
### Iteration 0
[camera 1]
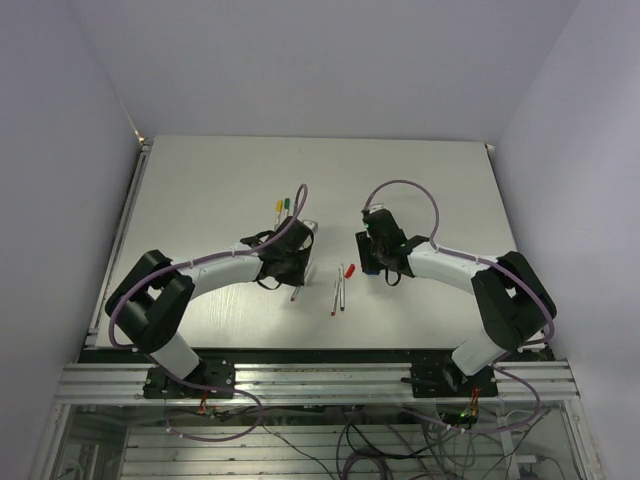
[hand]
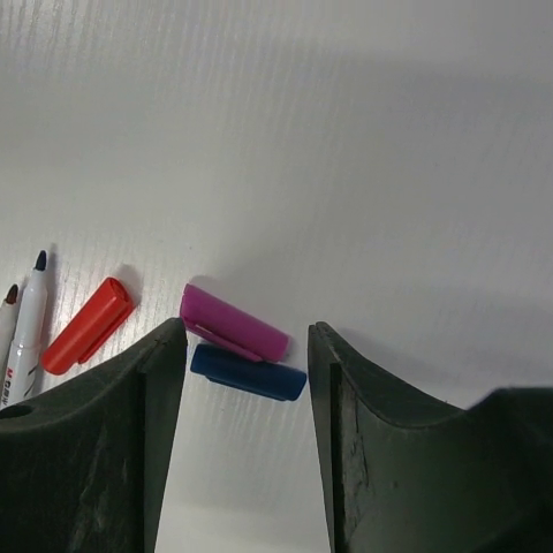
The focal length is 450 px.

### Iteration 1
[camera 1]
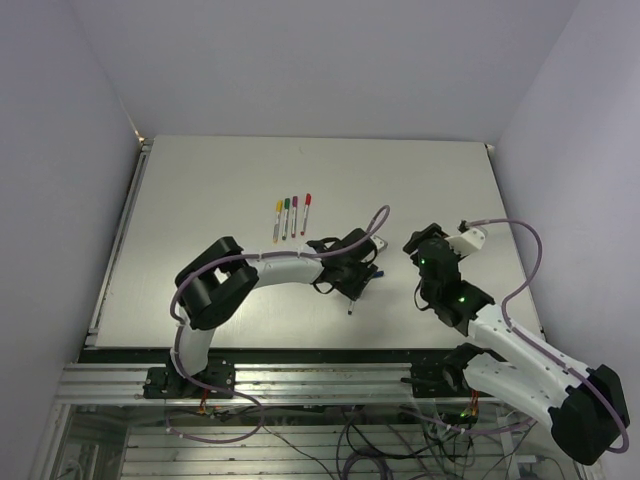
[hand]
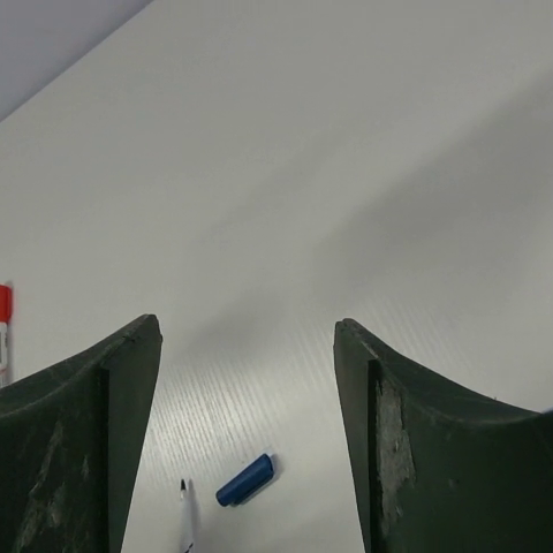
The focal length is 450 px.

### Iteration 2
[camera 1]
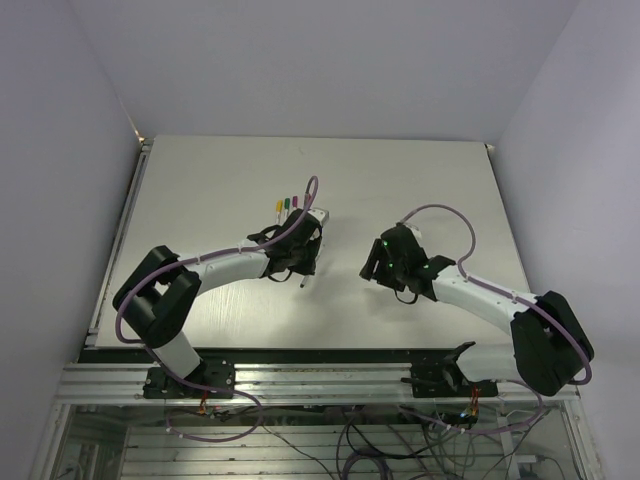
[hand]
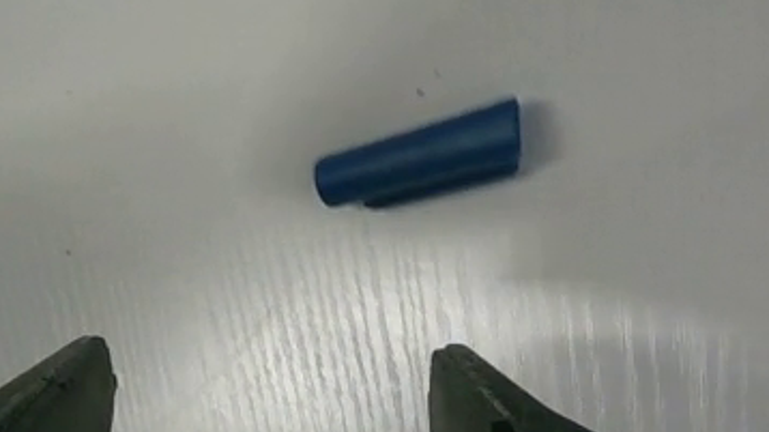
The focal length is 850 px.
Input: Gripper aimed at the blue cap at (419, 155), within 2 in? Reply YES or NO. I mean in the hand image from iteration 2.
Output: YES.
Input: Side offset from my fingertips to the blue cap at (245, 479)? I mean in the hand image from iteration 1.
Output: Left by 0.3 in.
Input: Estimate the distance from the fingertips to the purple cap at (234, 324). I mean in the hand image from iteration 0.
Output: Around 0.5 in.
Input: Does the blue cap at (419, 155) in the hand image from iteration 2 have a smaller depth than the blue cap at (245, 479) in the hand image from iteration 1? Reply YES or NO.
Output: YES.
